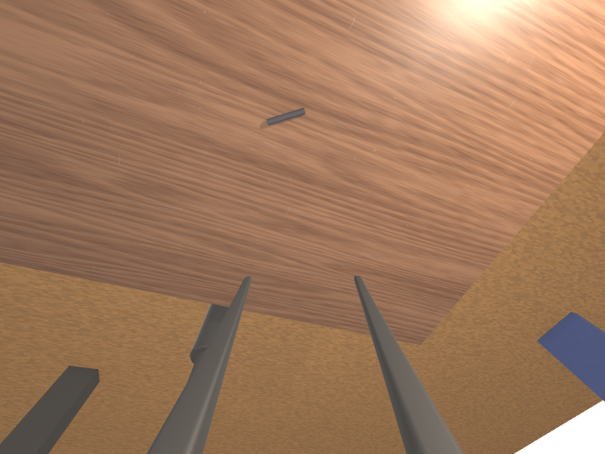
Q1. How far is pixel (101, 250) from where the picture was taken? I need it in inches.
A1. Roughly 15.6 in from the viewpoint.

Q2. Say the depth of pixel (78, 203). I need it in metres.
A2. Estimated at 0.356 m.

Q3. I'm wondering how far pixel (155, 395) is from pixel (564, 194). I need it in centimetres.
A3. I'd say 355.2 cm.

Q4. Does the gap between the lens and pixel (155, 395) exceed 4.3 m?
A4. no

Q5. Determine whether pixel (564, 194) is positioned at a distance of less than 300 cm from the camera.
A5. yes

